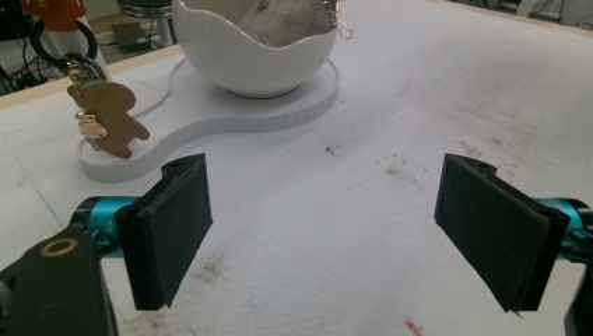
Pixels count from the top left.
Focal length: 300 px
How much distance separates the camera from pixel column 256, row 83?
Around 240 mm.

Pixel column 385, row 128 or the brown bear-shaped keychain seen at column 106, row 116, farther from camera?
Pixel column 385, row 128.

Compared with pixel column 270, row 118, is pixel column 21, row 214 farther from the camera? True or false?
False.

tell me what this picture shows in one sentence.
a gripper with black pads is over a scuffed white table, facing a white wavy-rimmed bowl with a patterned item in it and a brown figure-shaped keychain on a white curvy base.

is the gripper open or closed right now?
the gripper is open.

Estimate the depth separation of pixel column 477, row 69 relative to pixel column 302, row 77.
Around 132 mm.

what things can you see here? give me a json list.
["white bowl with a wavy rim", "patterned item in the bowl", "brown figure-shaped keychain", "white curvy base", "white table", "gripper fingers with black pads"]

